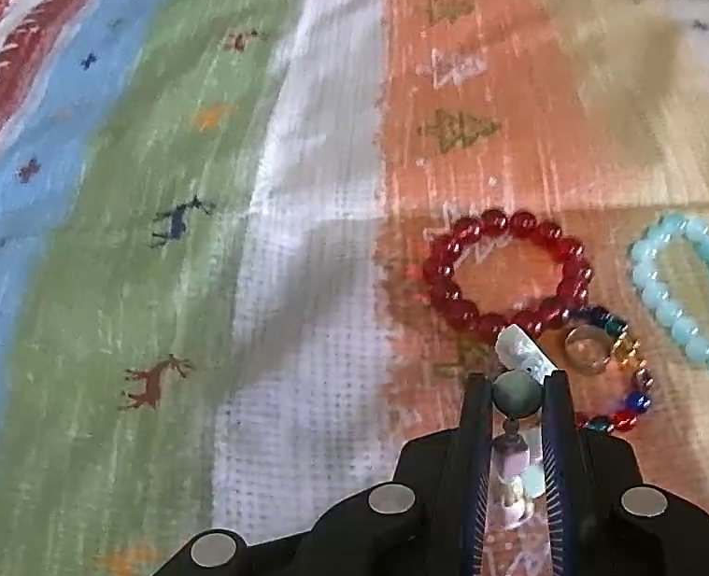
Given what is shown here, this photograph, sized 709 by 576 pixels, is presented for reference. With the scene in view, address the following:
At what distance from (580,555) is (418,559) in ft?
0.074

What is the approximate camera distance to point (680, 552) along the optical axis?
0.060 meters

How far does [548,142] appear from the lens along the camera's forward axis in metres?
0.282

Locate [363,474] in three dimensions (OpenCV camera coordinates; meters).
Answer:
(0.001, 0.067, 0.201)

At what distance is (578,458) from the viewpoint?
85mm

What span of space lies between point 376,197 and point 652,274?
0.443 ft

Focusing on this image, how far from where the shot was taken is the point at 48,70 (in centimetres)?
39.3

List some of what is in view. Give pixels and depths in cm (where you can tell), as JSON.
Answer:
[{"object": "striped cloth", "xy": [151, 159], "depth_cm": 31.1}, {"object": "ring", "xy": [587, 347]}, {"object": "red bead bracelet", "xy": [508, 271]}, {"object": "pale blue bead bracelet", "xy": [691, 302]}]

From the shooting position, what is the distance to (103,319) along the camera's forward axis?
0.255 meters

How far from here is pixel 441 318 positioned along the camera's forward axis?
0.235m

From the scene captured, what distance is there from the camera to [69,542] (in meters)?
0.194

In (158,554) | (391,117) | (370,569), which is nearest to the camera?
(370,569)

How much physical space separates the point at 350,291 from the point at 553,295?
87mm

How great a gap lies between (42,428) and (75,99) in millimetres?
241

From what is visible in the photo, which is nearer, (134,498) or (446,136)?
(134,498)

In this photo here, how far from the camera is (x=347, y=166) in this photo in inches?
11.40

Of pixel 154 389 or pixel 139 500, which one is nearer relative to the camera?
pixel 139 500

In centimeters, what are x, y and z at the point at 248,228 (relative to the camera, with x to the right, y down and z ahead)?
(-5.2, -2.8, 27.3)
